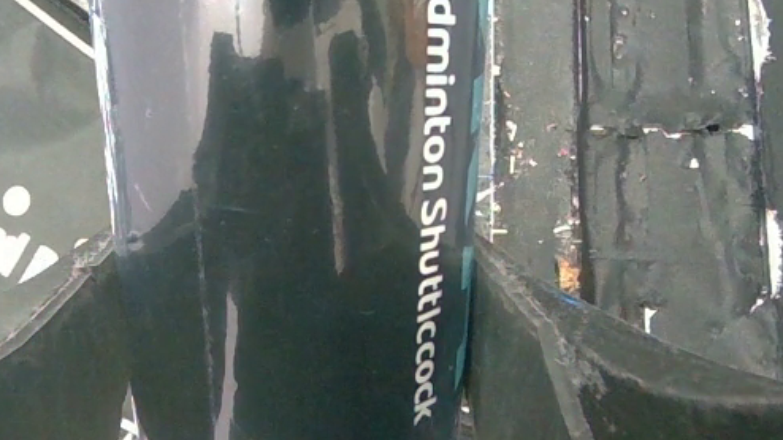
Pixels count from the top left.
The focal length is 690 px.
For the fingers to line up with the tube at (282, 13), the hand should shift 1 millimetre left.
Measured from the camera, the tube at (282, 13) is 89 millimetres away.
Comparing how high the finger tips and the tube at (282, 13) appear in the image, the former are lower.
